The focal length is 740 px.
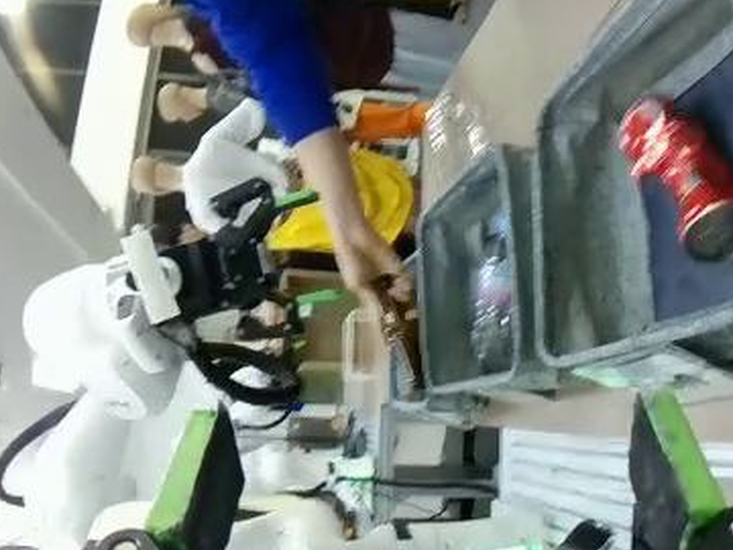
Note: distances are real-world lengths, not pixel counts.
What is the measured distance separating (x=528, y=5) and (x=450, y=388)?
473 millimetres

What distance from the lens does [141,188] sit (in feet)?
9.242

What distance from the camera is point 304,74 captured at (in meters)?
0.924

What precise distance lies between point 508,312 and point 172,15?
190.9 centimetres

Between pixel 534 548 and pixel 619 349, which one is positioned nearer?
pixel 619 349

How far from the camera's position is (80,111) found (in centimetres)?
581.5

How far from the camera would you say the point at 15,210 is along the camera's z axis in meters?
3.778

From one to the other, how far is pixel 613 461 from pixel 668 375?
47.5cm

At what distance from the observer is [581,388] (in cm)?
66.3

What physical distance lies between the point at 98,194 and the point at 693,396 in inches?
233.41

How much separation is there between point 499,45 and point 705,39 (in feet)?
1.791

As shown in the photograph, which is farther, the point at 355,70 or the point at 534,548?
the point at 355,70

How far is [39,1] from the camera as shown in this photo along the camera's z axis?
5.524 metres

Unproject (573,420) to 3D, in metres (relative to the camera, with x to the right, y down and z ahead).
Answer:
(0.195, 0.141, 0.679)

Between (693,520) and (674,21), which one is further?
(674,21)

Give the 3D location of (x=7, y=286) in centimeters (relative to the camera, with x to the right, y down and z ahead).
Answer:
(-193.9, 8.5, 367.5)

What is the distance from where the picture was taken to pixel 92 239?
536.3cm

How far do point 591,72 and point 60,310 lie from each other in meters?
0.550

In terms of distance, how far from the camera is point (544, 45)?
80.0 cm

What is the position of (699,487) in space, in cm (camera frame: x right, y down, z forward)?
(5.3, 3.5, 10.9)

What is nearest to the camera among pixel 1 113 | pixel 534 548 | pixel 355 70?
pixel 534 548

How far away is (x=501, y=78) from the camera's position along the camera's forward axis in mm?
951

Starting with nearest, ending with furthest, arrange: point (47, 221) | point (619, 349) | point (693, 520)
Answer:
point (693, 520), point (619, 349), point (47, 221)
